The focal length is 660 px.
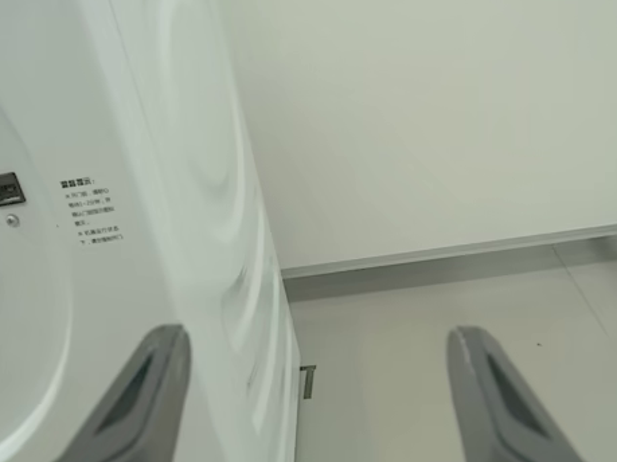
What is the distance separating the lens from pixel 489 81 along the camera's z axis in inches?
38.15

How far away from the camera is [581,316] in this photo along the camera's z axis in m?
1.002

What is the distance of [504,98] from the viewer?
980 millimetres

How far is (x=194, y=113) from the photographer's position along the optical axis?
0.603 metres

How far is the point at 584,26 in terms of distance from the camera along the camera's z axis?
0.924 m

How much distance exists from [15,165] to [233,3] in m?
0.555

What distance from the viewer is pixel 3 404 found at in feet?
1.679

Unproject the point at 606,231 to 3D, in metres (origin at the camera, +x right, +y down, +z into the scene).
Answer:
(0.479, 0.002, 1.083)

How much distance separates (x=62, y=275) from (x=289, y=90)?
1.923 feet

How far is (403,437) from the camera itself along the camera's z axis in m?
0.825

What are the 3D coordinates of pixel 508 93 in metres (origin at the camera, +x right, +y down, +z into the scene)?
(0.281, -0.191, 0.976)

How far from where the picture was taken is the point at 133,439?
83mm

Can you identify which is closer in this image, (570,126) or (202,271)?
(202,271)

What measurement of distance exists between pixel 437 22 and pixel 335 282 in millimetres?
513

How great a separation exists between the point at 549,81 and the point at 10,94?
2.528ft

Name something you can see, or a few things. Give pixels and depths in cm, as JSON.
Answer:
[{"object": "machine", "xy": [131, 70], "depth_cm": 45.0}]
